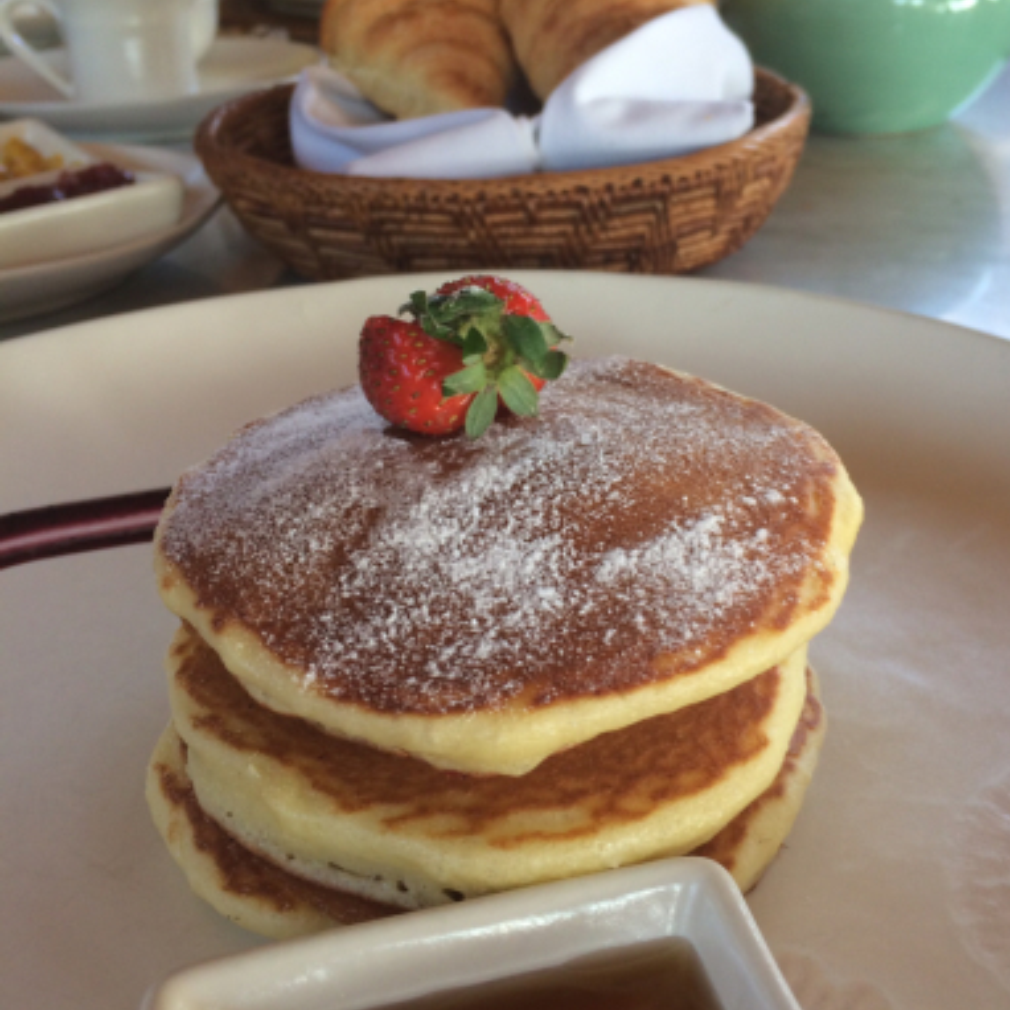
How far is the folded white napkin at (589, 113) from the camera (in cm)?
41.7
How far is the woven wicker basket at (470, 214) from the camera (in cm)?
40.0
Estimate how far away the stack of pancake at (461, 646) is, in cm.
24.3
